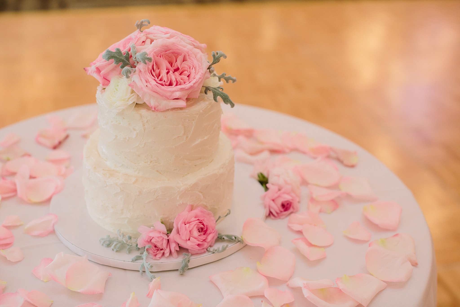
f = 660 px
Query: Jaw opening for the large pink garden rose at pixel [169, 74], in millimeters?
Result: The large pink garden rose at pixel [169, 74] is roughly 99 mm across.
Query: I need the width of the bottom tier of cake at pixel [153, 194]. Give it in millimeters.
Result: The estimated width of the bottom tier of cake at pixel [153, 194] is 208 mm.
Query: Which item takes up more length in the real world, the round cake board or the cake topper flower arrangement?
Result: Size-wise, of the round cake board and the cake topper flower arrangement, the bigger one is the round cake board.
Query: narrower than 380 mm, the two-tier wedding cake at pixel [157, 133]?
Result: yes
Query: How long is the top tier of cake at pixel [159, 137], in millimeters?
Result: Measured along its longest side, the top tier of cake at pixel [159, 137] is about 165 mm.
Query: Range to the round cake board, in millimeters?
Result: The camera's distance to the round cake board comes out to 961 mm.
